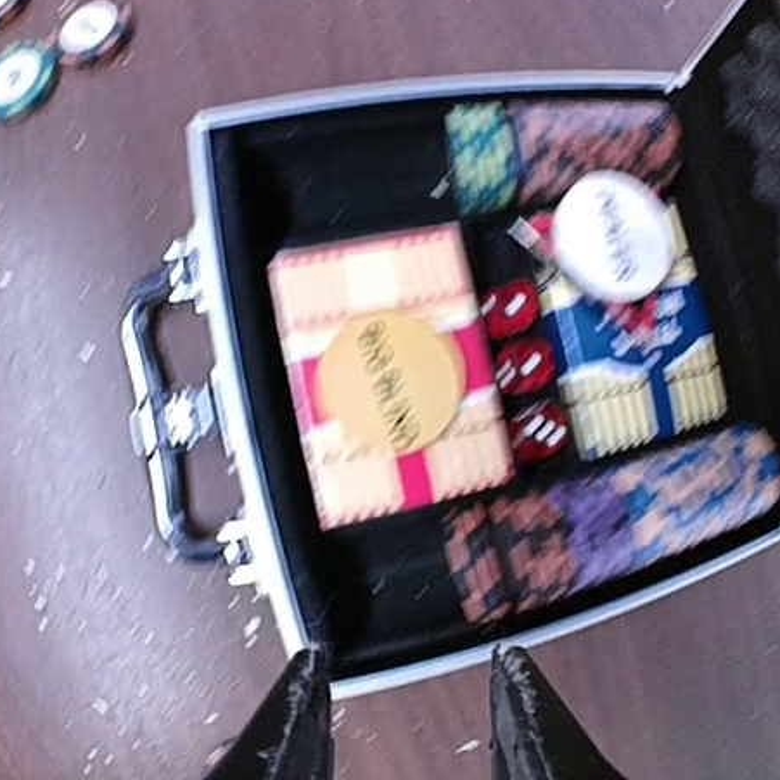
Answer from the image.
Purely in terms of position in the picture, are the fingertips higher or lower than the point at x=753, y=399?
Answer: lower
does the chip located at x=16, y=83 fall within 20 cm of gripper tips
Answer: nope
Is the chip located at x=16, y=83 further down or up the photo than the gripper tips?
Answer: up
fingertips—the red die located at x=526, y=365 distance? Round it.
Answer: 13 cm
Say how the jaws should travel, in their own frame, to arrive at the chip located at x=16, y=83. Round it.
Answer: 18 cm left, 12 cm up, 18 cm forward
